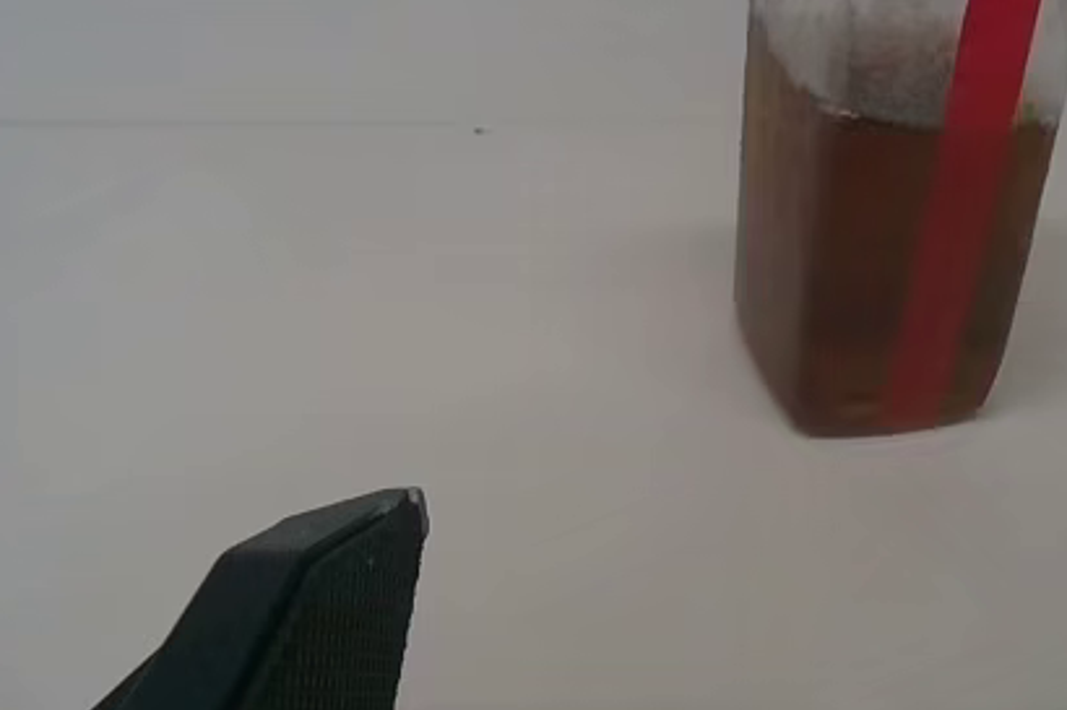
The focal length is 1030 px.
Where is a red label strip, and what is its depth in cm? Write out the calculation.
Position in the image: (948, 282)
Edges: (949, 108), (1013, 121)
Apparent size = √((1013 − 949)² + (121 − 108)²) = 65 px
Actual size ≈ 1.1 cm
Distance from the camera = focal length × actual size ÷ apparent size = 1030 × 1.1 ÷ 65 = 17.4 cm
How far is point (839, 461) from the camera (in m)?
0.20
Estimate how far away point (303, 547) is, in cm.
7.8
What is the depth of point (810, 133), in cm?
17.4
